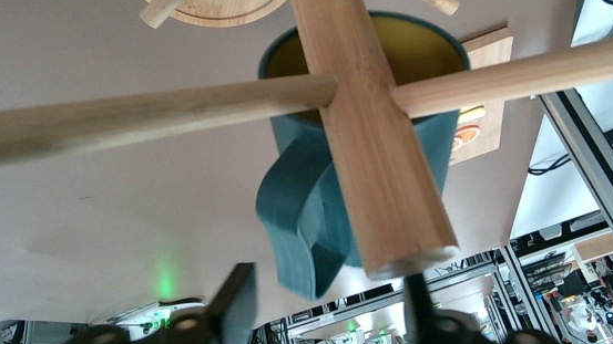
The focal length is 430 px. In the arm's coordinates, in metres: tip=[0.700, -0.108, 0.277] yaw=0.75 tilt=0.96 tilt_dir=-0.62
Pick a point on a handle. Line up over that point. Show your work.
Handle: pixel (305, 223)
Going straight down, the gripper lands at: (318, 264)
Error right in the picture ≈ -0.001 m
Error up in the picture ≈ 0.031 m
Picture right, in the arm's axes = (cos(yaw), sin(yaw)) = (cos(0.75), sin(0.75)) = (0.732, 0.682)
Picture up, in the arm's axes = (-sin(yaw), cos(yaw)) = (-0.682, 0.732)
Move = error right · picture right + error up · picture up = -0.001 · (0.732, 0.682) + 0.031 · (-0.682, 0.732) = (-0.022, 0.022) m
Target = tip + move = (0.700, -0.108) + (-0.022, 0.022) = (0.678, -0.086) m
Length of the move = √((-0.022)² + 0.022²) = 0.031 m
Lined up before the move (within 0.02 m)? 0.031 ≥ 0.02, so no
